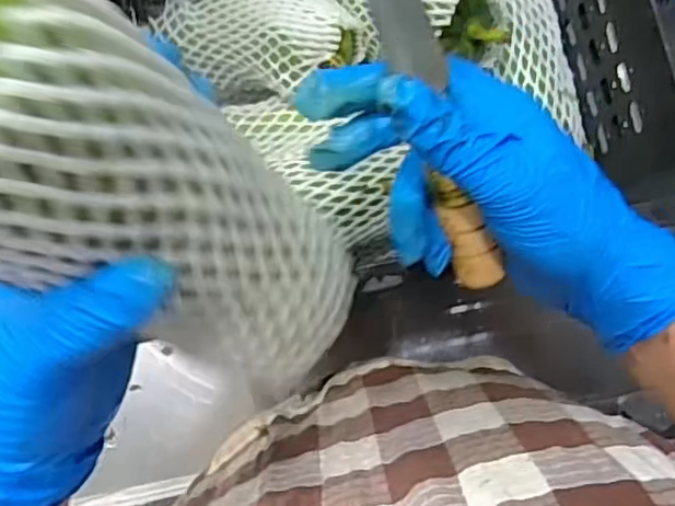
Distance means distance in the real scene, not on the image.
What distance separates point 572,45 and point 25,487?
433 millimetres

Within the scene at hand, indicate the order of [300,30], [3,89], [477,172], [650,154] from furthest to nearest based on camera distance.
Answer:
[300,30] → [650,154] → [477,172] → [3,89]

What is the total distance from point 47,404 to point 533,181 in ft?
0.601

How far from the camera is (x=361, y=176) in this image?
1.205 feet

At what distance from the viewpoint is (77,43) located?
160mm

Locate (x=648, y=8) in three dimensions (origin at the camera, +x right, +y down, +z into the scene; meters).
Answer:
(0.174, -0.137, 0.379)

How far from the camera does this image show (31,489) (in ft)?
0.835

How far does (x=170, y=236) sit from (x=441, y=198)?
14.8cm

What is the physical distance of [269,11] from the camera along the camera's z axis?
47.8 cm

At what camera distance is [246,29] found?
0.489 metres

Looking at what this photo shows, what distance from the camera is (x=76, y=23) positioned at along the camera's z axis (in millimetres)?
161

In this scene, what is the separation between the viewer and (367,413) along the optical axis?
37.4cm

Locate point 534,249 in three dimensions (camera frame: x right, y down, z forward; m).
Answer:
(0.077, -0.002, 0.272)

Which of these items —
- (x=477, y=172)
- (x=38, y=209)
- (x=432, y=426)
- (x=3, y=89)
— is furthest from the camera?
(x=432, y=426)

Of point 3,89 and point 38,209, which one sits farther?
point 38,209

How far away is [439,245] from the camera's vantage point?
0.318 metres

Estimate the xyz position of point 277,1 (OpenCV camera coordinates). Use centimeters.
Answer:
(-4.2, -17.5, 47.7)

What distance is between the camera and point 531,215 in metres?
0.264

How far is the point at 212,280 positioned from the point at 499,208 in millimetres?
113

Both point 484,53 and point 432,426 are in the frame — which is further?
point 484,53

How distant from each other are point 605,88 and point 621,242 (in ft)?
0.706

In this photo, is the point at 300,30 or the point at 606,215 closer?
the point at 606,215
